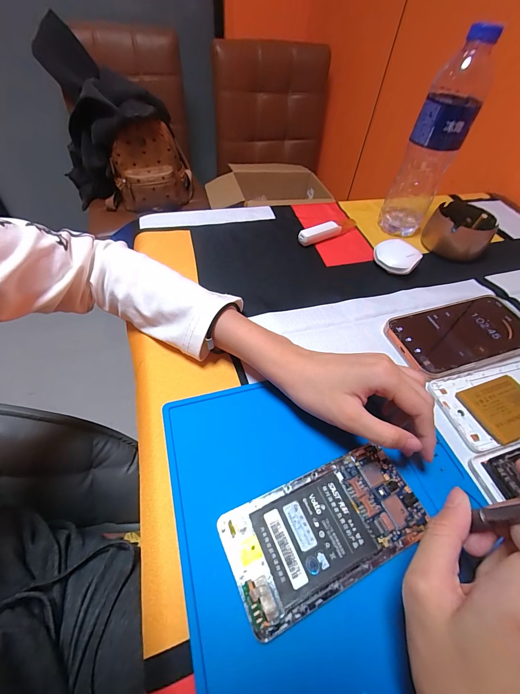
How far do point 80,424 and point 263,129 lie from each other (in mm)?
1145

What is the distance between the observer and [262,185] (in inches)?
42.31

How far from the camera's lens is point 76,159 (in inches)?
40.11

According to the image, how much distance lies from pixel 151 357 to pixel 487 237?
46.9 cm

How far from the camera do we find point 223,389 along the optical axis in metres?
0.277

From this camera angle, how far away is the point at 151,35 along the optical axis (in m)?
0.998

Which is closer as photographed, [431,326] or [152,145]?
[431,326]

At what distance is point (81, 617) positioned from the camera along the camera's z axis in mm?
309

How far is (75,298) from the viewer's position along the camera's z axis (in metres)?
0.303

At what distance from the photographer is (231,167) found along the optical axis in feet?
3.419

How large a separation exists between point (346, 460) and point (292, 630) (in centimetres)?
11.1

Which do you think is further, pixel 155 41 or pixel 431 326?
pixel 155 41

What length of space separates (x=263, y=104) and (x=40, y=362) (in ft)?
4.153

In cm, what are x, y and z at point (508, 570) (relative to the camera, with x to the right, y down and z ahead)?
(10.0, 9.1, 12.2)

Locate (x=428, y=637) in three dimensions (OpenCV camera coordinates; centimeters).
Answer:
(7.7, 13.2, 13.8)

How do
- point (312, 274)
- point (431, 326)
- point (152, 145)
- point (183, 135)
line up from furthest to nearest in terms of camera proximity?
point (183, 135), point (152, 145), point (312, 274), point (431, 326)

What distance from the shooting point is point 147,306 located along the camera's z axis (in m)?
0.290

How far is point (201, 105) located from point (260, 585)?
1.334 metres

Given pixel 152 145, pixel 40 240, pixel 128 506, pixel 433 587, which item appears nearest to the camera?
pixel 433 587

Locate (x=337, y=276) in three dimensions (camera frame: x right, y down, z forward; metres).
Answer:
(0.103, -0.094, 0.404)

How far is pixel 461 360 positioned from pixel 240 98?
3.720 feet

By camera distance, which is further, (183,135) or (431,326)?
(183,135)

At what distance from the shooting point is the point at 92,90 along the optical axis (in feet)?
2.567
